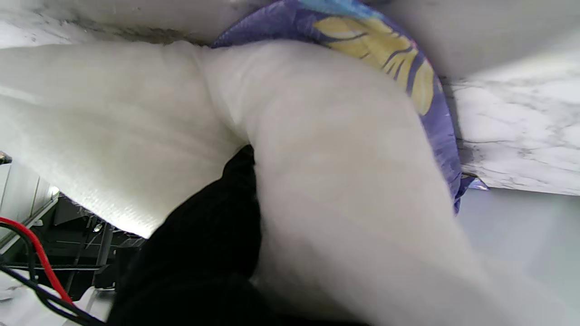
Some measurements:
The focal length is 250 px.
[request] Who's farther from the camera here, the spot at pixel (512, 151) or the point at (390, 45)? Answer in a sentence.
[reply] Of the two, the spot at pixel (512, 151) and the point at (390, 45), the farther is the spot at pixel (512, 151).
[request] Work out how much farther the spot at pixel (126, 59) lies from the camera than the spot at pixel (400, 69) does. (Unit: cm) Answer in a sentence.
[reply] The additional distance from the camera to the spot at pixel (126, 59), beyond the spot at pixel (400, 69), is 3 cm.
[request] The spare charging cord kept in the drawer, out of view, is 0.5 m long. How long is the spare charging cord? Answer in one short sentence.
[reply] The spare charging cord is 0.5 m long.
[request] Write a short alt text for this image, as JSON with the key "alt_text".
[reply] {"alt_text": "Close-up of soft white material in front of a purple item with a yellow floral pattern, near a marbled surface"}
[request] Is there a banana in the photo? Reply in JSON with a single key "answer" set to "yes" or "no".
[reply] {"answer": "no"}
[request] What distance separates the point at (390, 45) from the spot at pixel (512, 151) (cm)? Answer in a sentence.
[reply] distance from the point at (390, 45) to the spot at pixel (512, 151) is roughly 20 cm
[request] 5 cm: is the point at (340, 181) farther than that from the camera? Return a boolean.
[reply] True
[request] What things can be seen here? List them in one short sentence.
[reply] There is a large soft white item, a purple item with a yellow floral pattern, some black material, red and black cables, and a white marbled surface.
